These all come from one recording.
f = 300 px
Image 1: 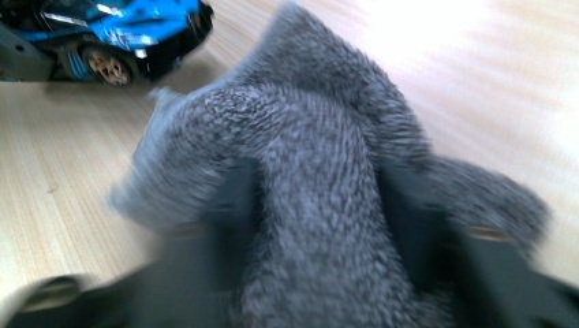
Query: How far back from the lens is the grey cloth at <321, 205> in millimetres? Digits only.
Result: 90
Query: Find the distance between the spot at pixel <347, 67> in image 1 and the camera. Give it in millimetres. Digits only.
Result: 119
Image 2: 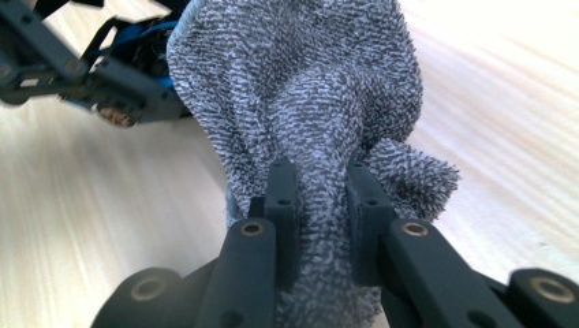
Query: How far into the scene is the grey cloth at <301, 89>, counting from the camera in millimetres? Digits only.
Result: 99
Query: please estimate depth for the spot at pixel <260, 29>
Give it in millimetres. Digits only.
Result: 97
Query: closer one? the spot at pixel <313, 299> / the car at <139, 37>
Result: spot at pixel <313, 299>
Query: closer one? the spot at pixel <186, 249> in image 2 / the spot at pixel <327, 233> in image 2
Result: spot at pixel <327, 233> in image 2
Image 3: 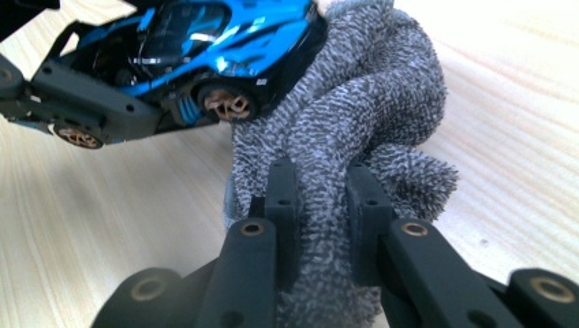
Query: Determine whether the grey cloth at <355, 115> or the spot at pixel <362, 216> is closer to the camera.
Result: spot at pixel <362, 216>
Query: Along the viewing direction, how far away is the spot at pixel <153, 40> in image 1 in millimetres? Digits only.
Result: 125
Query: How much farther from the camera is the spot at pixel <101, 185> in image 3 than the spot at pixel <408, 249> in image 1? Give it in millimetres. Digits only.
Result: 135
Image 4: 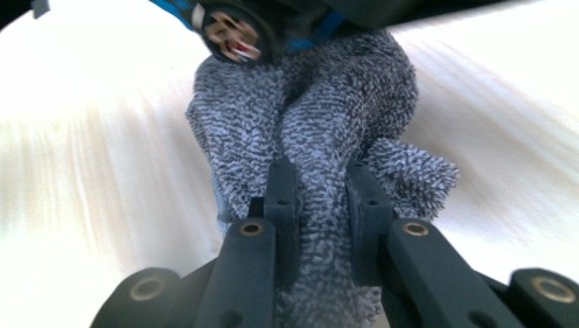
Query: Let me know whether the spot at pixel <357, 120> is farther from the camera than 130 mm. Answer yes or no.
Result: No
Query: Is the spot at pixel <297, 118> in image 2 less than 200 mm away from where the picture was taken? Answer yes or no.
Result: Yes
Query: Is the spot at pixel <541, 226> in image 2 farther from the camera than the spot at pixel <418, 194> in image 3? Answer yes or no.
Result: Yes
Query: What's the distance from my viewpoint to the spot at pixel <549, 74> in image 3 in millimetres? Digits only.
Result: 158
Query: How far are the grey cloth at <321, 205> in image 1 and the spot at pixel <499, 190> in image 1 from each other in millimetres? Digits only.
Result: 56
